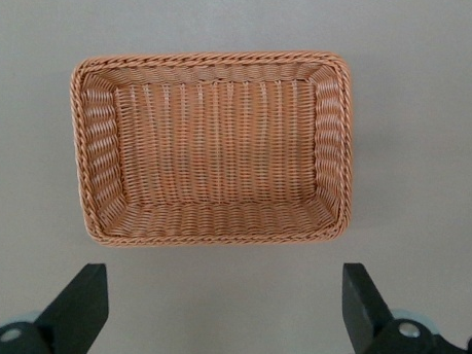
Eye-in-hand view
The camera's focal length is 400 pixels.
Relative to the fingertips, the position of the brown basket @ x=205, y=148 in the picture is higher.
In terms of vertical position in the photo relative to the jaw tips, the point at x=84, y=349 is further down.
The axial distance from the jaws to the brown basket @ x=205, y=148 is 39 centimetres.
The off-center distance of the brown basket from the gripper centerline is 5 centimetres to the left.
